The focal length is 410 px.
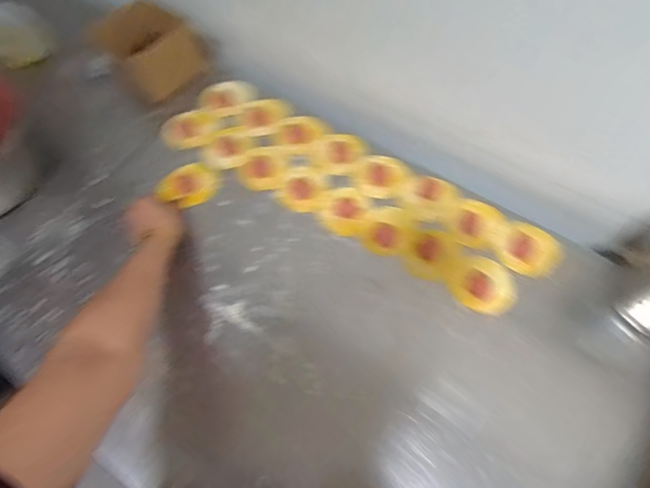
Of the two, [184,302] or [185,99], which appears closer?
[184,302]

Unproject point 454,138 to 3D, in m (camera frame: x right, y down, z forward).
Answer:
(0.363, -0.295, 1.134)

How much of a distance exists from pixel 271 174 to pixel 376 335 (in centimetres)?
32.0

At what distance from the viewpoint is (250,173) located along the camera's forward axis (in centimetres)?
70.4

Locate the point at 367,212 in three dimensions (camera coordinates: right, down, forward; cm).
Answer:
(6.9, -5.0, 65.5)

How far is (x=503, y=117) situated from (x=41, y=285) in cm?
105.1

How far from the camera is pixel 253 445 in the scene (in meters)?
0.519

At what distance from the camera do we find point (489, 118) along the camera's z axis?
106.1 cm

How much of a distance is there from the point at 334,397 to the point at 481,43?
0.921 m

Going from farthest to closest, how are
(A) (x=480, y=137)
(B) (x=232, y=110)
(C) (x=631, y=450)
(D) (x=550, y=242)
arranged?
(A) (x=480, y=137)
(B) (x=232, y=110)
(D) (x=550, y=242)
(C) (x=631, y=450)

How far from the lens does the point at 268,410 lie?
0.538 metres

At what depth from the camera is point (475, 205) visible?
64.1 centimetres

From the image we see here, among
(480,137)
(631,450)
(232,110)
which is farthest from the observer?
(480,137)

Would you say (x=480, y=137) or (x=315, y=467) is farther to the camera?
(x=480, y=137)

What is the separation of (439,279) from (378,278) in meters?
0.088

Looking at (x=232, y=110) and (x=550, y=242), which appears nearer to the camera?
(x=550, y=242)

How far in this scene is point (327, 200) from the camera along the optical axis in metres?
0.669

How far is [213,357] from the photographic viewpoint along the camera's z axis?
1.884ft

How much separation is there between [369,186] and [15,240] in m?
0.595

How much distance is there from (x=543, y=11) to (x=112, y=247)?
1000 mm

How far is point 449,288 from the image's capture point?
58.2 centimetres

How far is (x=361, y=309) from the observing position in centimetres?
59.4

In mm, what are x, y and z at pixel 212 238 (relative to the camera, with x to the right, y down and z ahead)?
(-173, -9, 646)
